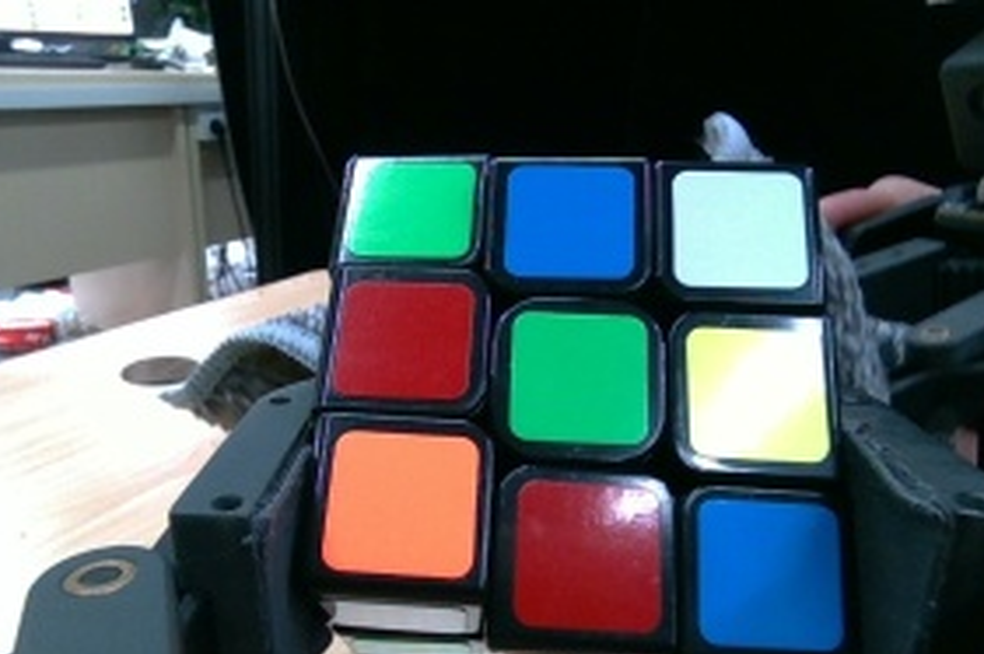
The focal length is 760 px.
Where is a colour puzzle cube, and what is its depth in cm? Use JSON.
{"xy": [579, 505], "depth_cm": 8.4}
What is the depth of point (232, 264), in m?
1.983
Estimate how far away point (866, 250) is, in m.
0.205
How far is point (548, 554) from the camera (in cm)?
8.3
